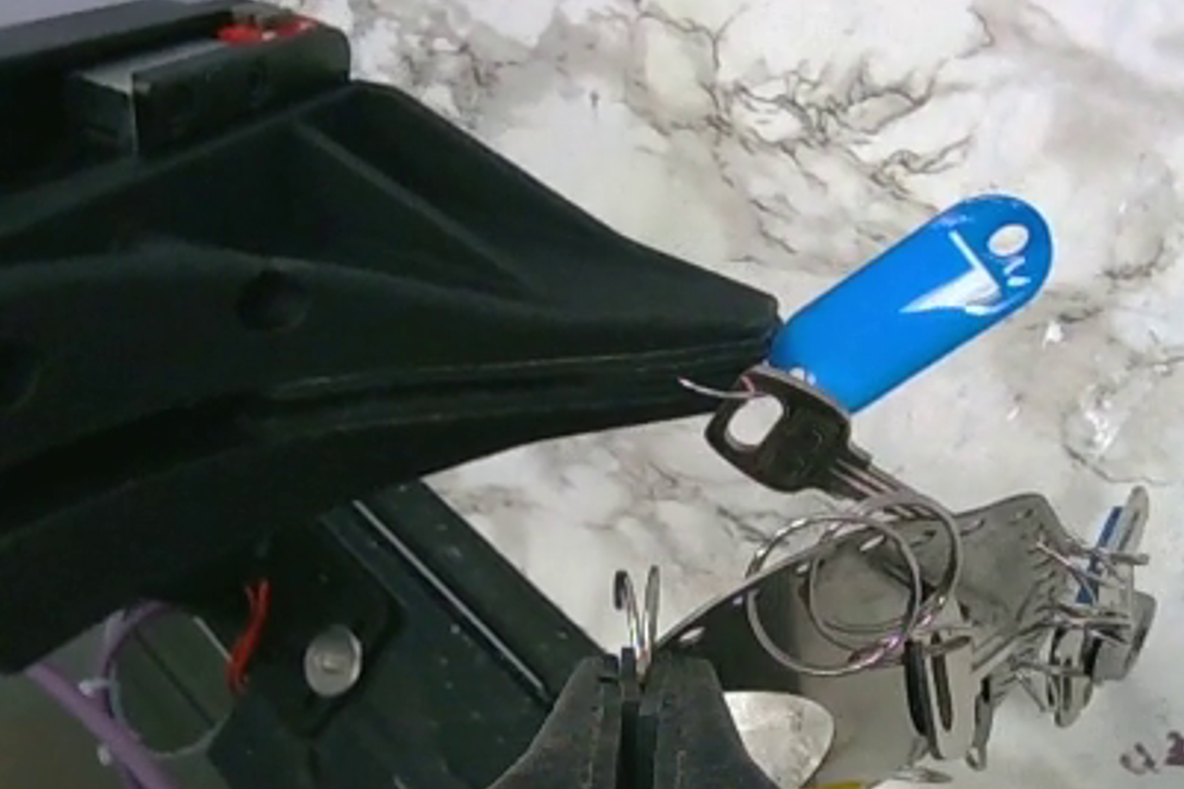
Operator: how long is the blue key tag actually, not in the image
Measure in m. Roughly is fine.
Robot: 0.04 m
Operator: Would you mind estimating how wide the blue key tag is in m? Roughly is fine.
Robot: 0.02 m
